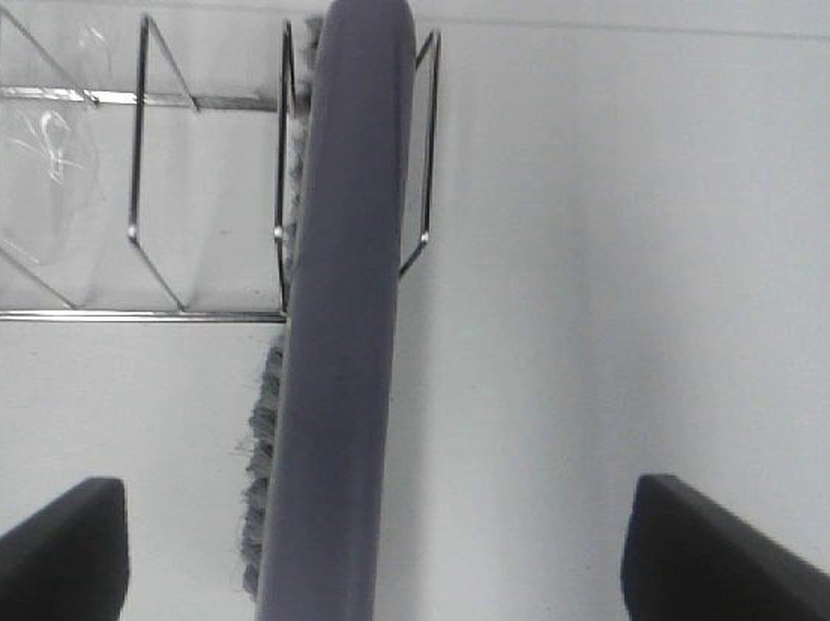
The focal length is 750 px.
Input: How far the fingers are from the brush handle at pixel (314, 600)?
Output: Around 7.7 cm.
